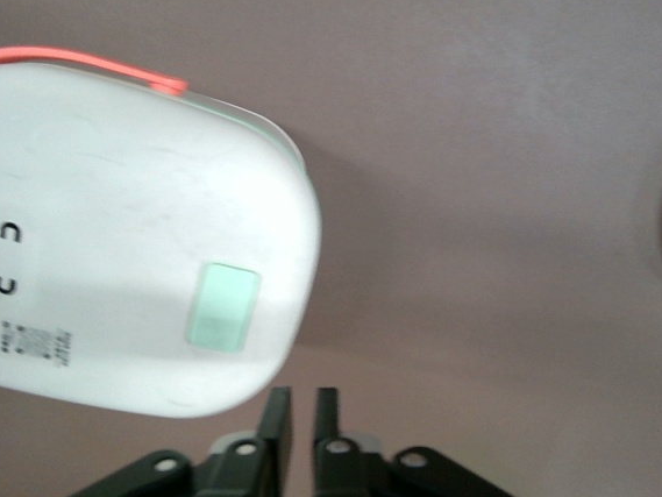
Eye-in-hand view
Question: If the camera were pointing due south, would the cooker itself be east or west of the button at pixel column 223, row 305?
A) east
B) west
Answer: A) east

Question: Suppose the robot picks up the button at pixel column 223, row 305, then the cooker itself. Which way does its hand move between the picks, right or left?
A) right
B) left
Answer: B) left

